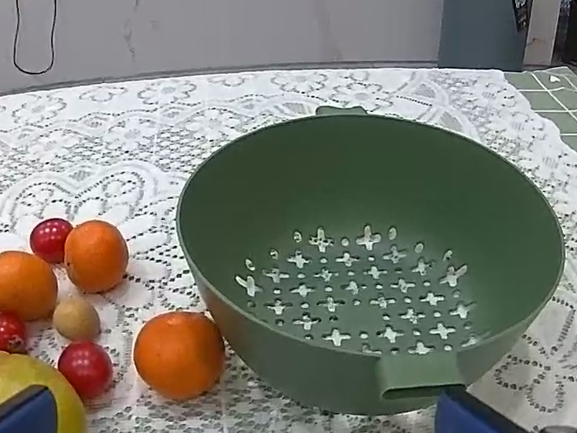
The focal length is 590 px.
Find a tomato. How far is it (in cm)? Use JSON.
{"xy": [84, 363], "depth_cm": 28.9}
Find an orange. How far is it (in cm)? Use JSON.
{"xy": [180, 349], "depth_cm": 27.8}
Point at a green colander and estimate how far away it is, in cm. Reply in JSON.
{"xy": [372, 261], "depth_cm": 37.3}
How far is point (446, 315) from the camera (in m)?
0.333
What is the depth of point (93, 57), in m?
1.591
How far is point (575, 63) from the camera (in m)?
1.665
